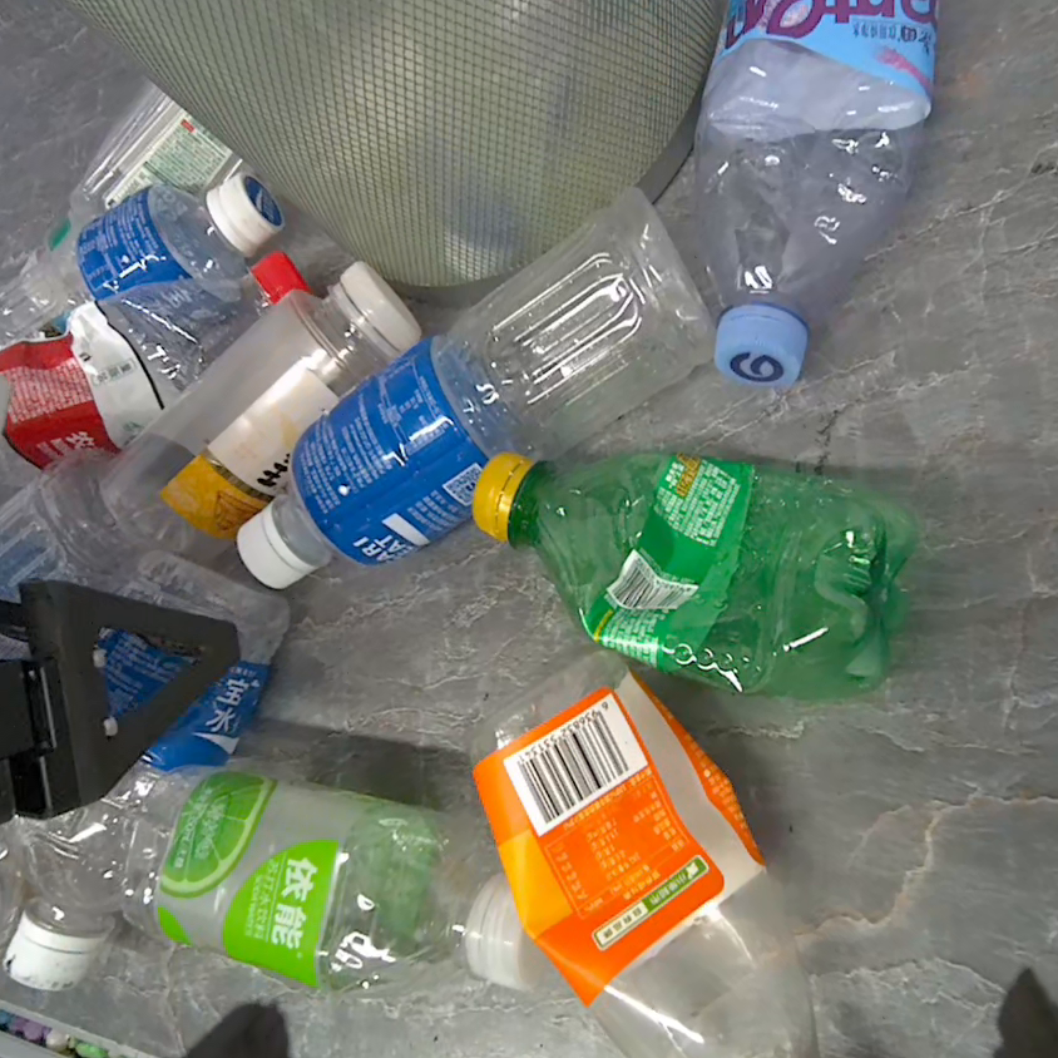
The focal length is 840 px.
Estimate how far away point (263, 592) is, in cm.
37.2
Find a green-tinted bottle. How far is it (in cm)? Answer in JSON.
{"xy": [727, 573], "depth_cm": 27.7}
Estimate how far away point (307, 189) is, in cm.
33.8
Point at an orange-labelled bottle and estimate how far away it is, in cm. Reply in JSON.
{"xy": [624, 836], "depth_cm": 25.6}
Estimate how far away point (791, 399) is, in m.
0.33
